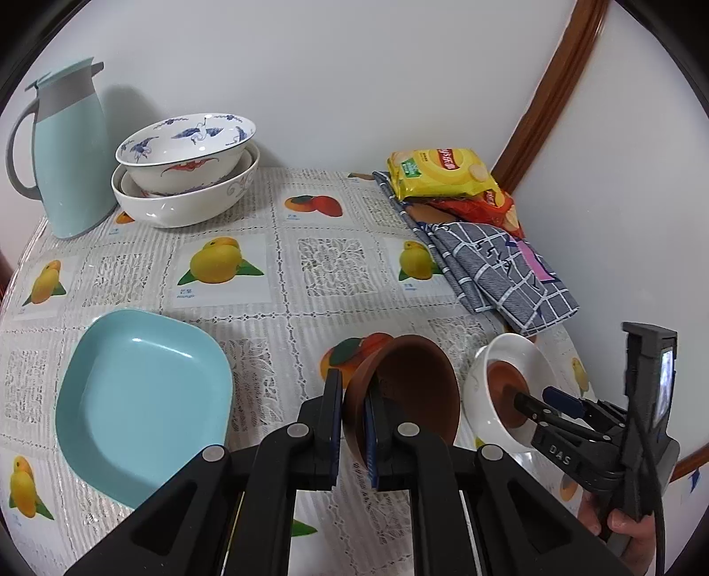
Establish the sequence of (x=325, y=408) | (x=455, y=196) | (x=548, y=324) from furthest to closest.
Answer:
(x=455, y=196) → (x=548, y=324) → (x=325, y=408)

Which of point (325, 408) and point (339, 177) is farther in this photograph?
point (339, 177)

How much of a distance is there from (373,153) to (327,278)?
32.0 cm

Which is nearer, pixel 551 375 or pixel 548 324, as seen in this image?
pixel 551 375

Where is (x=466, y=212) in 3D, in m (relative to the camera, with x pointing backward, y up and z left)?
(-0.435, 0.172, -0.209)

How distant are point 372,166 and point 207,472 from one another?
54.2 cm

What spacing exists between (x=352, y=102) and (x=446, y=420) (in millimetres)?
465

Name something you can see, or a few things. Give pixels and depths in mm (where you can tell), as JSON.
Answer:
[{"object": "folded grey checked cloth", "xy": [496, 266]}, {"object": "pale blue jug", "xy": [71, 155]}, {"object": "light blue square plate", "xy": [142, 399], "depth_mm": 156}, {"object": "brown bowl", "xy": [408, 386], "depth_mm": 138}, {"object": "white bowl", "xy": [519, 355], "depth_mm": 251}]

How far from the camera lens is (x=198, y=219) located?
0.841ft

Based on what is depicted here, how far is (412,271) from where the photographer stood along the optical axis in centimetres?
34.0

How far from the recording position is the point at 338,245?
32.4cm

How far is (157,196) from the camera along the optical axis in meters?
0.223

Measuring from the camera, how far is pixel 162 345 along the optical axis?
0.178 meters

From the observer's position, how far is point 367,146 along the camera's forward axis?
44.2 cm

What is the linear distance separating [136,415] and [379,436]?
192mm

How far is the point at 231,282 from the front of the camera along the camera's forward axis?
249 millimetres

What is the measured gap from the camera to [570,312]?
351mm

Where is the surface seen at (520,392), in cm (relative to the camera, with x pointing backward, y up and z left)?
(-21.4, -8.0, -16.2)
